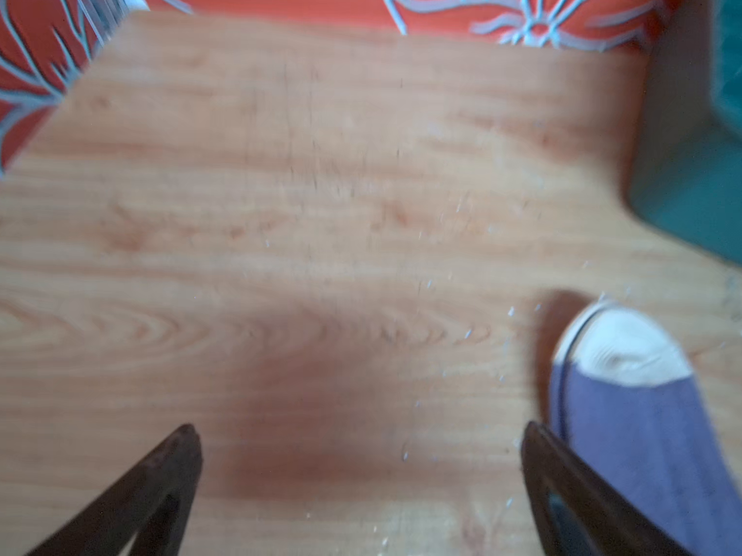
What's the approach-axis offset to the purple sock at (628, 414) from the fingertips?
55 mm.

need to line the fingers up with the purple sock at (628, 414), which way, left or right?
Right.

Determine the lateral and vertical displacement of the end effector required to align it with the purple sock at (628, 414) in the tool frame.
Right by 143 mm and down by 60 mm.

